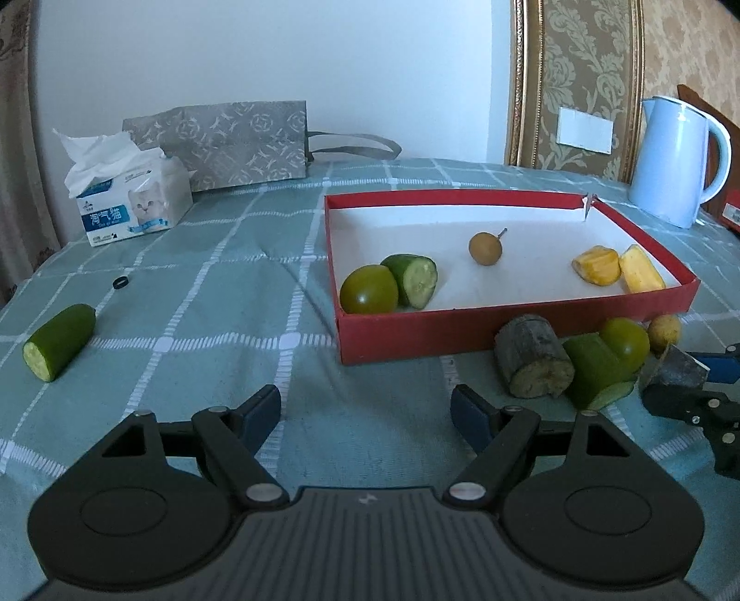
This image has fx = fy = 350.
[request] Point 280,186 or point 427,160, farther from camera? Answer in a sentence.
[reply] Ranking point 280,186 and point 427,160 by depth, the farther comes out as point 427,160.
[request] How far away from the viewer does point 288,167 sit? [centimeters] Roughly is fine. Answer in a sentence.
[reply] Relative to the camera, point 288,167 sits at a depth of 45 cm.
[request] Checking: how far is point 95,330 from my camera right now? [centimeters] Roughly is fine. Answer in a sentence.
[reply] Point 95,330 lies at roughly 20 cm from the camera.
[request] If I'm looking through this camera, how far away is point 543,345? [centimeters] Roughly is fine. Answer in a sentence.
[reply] Seen from the camera, point 543,345 lies at a depth of 15 cm.
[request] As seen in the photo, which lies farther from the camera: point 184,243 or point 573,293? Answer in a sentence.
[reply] Of point 184,243 and point 573,293, the camera is farther from point 184,243.
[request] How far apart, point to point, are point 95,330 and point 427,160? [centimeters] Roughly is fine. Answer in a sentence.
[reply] The straight-line distance between point 95,330 and point 427,160 is 57 cm.
